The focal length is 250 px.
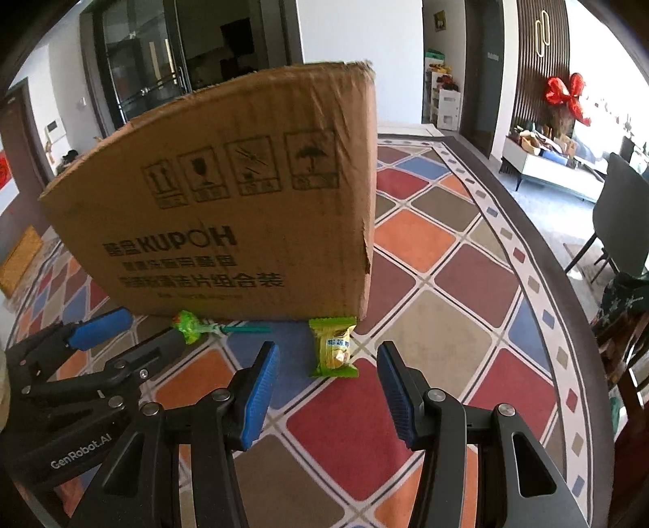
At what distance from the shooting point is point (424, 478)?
1.79 inches

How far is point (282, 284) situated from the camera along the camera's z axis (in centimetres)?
13.6

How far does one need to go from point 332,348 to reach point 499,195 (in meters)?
0.304

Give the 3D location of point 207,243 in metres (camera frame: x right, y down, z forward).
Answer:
(-0.058, -0.018, 0.111)

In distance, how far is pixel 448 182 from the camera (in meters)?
0.290

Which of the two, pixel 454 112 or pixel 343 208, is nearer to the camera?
pixel 343 208

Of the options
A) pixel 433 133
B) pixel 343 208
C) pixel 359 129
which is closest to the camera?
pixel 359 129

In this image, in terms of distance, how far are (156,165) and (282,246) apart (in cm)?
6.8

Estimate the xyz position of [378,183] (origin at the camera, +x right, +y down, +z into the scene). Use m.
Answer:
(0.063, -0.121, 0.294)

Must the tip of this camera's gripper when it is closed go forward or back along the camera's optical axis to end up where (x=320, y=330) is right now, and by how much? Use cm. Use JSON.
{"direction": "forward", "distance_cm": 3.0}

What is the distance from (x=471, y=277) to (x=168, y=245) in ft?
0.723

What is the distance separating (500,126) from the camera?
1646mm

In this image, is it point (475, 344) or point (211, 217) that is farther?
point (475, 344)

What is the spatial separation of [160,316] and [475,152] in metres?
3.023

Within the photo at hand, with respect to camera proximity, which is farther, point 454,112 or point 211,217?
point 454,112

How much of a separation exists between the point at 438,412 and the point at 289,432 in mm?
96

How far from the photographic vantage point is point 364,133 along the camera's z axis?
0.235 ft

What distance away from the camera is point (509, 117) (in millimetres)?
1450

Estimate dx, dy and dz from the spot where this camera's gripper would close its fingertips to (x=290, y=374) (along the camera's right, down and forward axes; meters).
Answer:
(-0.025, 0.024, 0.022)

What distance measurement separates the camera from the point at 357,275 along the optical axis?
0.418 ft

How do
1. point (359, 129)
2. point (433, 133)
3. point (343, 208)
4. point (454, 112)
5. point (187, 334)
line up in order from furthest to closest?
point (454, 112) → point (433, 133) → point (187, 334) → point (343, 208) → point (359, 129)

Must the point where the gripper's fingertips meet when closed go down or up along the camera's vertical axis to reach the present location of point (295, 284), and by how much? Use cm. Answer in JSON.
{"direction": "up", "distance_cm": 3.4}

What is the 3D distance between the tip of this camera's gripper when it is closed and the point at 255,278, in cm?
5.5

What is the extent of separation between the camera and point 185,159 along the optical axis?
0.246ft

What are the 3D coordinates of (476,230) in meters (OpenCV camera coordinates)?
(0.156, -0.052, 0.227)

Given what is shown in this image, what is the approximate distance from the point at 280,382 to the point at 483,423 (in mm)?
120

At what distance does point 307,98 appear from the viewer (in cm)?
6.0
